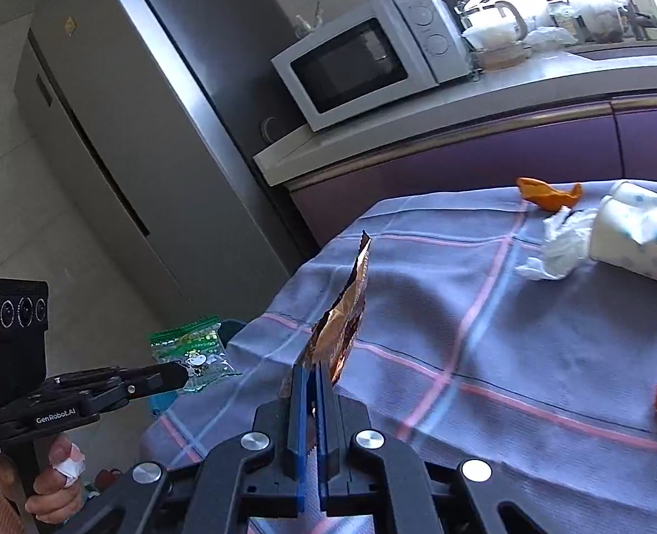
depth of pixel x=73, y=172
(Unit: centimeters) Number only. 105.5
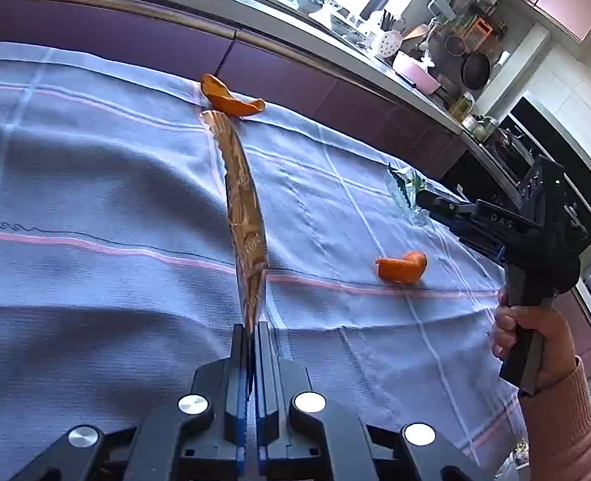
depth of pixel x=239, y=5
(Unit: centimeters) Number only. 54.5
